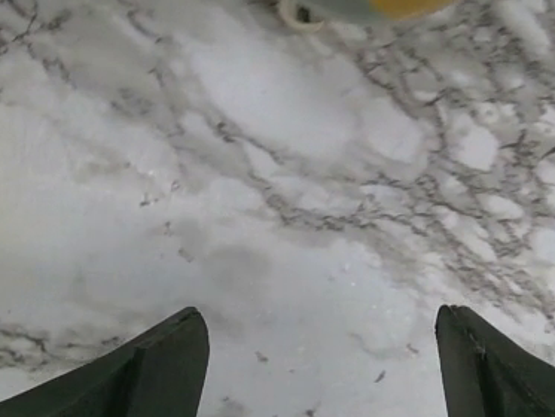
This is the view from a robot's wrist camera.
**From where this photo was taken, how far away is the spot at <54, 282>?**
23.4 cm

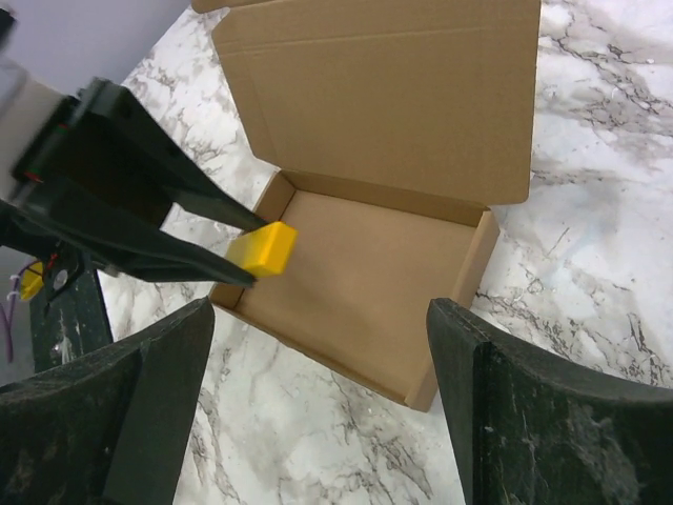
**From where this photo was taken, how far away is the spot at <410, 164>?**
27.7 cm

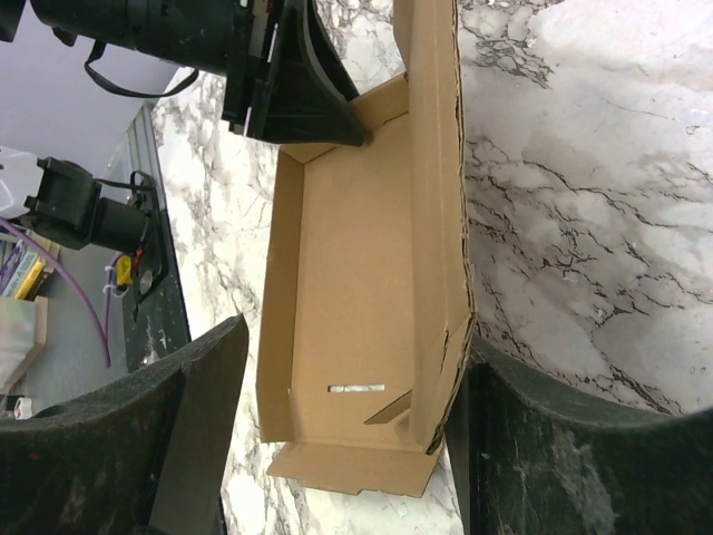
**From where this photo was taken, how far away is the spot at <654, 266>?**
19.6 cm

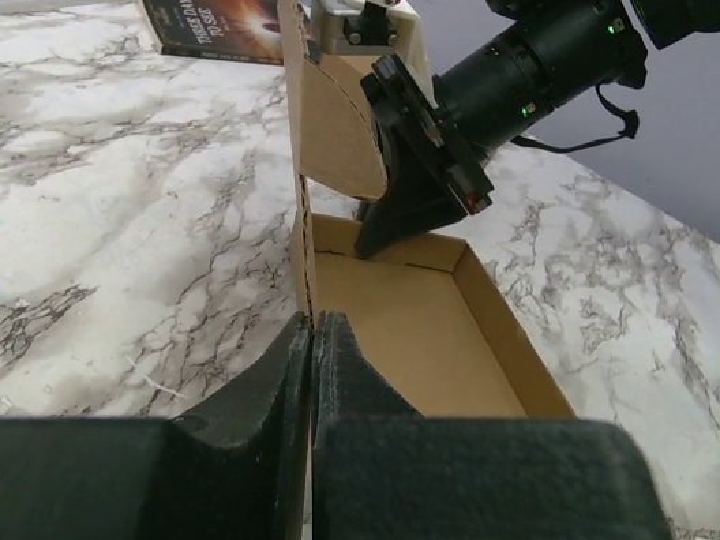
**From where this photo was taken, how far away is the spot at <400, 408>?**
8.1 cm

